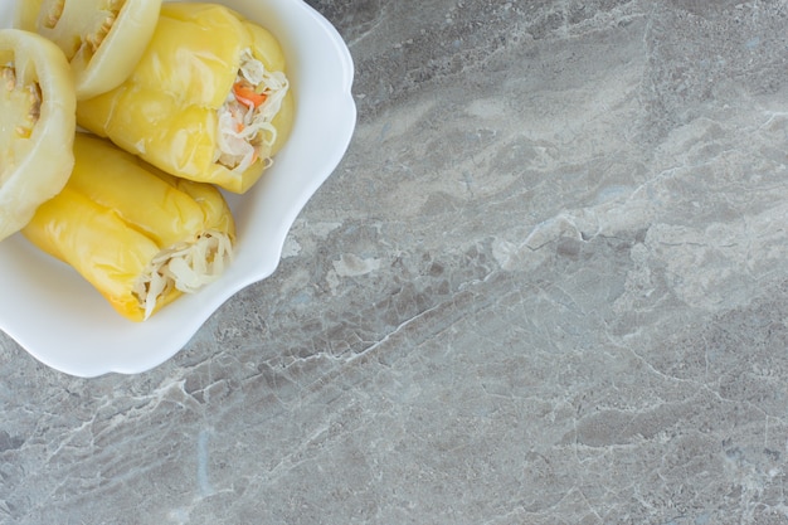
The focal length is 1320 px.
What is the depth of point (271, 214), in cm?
54.5
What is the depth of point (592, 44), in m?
0.622
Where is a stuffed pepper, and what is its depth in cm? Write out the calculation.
Location: (134, 229)
Endpoints: (50, 199), (227, 262)
Size in pixels = √((227 − 50)² + (262 − 199)²) = 188 px
Real size ≈ 7.5 cm
Distance from the camera = focal length × real size / size in pixels = 1320 × 7.5 / 188 = 52.7 cm
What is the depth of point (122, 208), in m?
0.526
